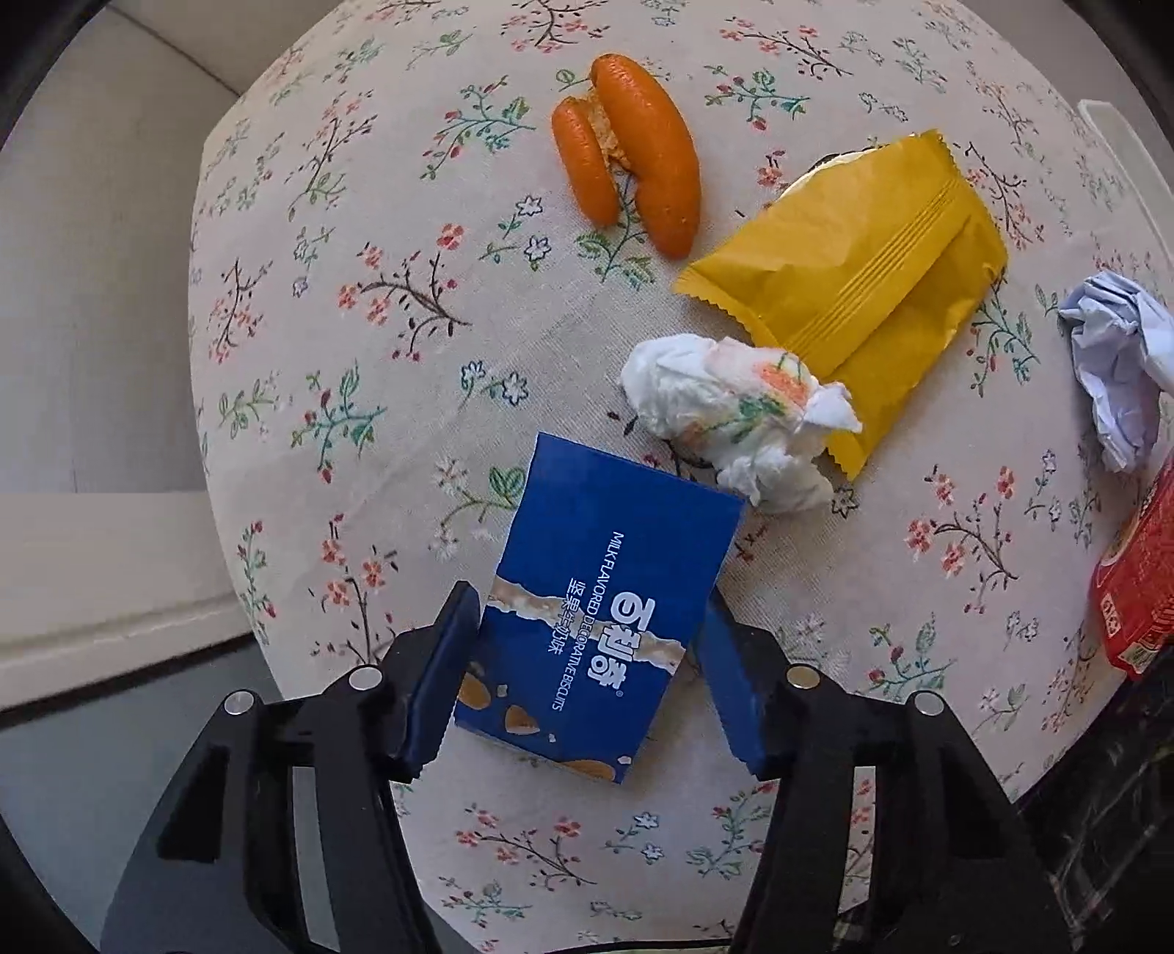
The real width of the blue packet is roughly 5 centimetres.
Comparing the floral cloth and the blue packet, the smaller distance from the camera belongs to the blue packet.
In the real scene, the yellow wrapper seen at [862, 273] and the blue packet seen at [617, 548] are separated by 10 centimetres, point to point.
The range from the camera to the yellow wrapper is 10 centimetres.
